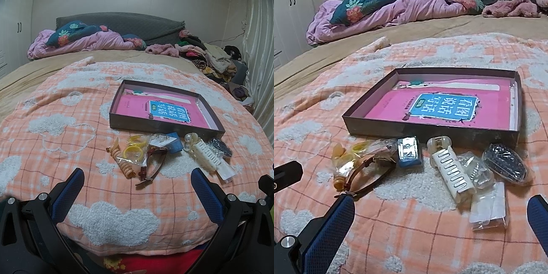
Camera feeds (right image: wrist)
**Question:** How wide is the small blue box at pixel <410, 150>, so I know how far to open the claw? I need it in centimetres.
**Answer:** 3.2 centimetres

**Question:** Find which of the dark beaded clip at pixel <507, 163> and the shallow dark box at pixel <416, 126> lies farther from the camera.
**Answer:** The shallow dark box

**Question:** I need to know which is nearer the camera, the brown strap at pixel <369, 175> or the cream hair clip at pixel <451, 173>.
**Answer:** The cream hair clip

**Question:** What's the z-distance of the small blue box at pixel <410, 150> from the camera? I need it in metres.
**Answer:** 0.300 metres

